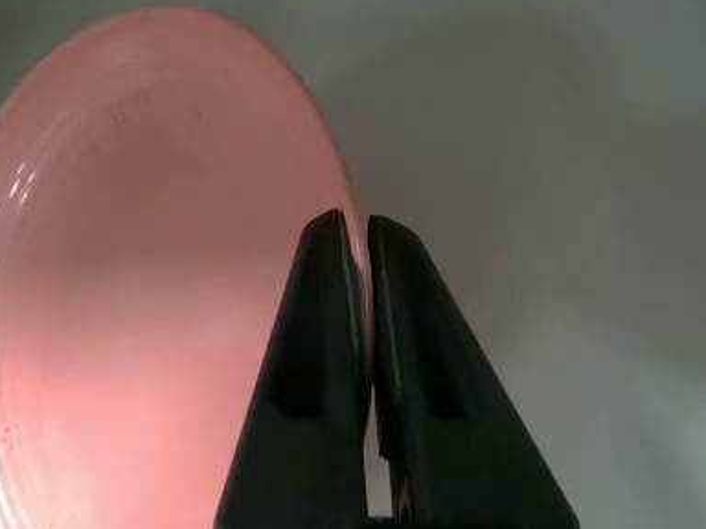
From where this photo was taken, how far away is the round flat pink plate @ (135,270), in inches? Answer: Somewhere near 7.1 inches.
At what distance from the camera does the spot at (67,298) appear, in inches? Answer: 7.4 inches or so.
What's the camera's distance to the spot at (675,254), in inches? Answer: Roughly 8.7 inches.
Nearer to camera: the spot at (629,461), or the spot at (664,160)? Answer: The spot at (629,461) sits closer.
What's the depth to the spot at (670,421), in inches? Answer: The spot at (670,421) sits about 7.1 inches away.
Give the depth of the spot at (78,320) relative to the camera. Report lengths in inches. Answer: Around 7.3 inches.
